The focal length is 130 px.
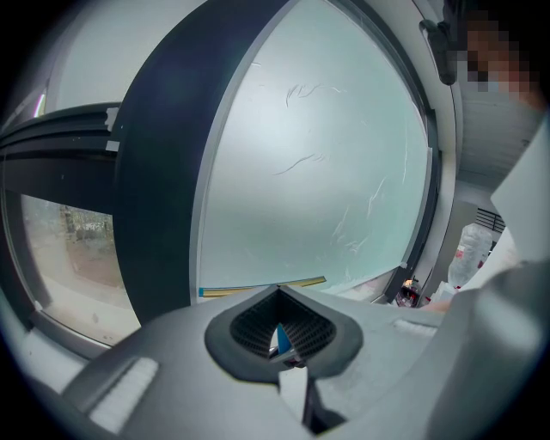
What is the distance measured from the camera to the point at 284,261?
11.81 inches

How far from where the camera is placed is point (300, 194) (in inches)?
10.36

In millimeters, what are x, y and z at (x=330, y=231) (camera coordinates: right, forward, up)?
(147, 335, -28)

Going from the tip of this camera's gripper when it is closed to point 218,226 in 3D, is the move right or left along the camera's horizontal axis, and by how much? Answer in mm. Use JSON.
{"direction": "left", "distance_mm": 108}

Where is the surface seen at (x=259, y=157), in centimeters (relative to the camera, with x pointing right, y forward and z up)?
(-2.9, 21.0, 11.0)

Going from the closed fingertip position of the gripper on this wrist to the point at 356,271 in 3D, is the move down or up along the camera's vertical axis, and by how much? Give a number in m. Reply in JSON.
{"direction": "down", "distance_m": 0.166}

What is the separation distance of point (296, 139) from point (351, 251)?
1.294 feet

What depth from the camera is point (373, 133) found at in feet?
1.023

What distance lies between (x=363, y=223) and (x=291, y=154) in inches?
13.79

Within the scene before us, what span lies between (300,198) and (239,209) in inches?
4.95

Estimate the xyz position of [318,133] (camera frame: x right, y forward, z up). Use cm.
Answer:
(9.0, 23.9, 18.7)

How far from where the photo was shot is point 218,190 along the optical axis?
20.0 cm

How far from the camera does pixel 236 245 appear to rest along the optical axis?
240 millimetres

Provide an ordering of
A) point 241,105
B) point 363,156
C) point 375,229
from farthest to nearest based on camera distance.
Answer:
1. point 375,229
2. point 363,156
3. point 241,105

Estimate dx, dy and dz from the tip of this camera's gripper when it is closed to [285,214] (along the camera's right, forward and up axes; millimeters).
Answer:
(12, 153, 67)

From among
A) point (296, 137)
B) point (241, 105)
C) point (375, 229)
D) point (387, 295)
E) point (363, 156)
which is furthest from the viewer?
point (387, 295)

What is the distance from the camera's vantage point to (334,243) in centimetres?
36.0

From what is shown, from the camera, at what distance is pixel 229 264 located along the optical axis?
0.246 meters

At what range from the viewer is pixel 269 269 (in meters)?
0.288

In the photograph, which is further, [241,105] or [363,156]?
[363,156]

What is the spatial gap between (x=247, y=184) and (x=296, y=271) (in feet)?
0.805

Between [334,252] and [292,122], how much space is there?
1.173ft

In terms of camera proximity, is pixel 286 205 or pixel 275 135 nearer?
pixel 275 135

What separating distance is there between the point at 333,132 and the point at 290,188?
0.174 metres

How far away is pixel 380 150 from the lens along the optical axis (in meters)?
0.347

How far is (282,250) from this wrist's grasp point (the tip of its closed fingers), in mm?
177

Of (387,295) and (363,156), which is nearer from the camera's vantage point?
(363,156)
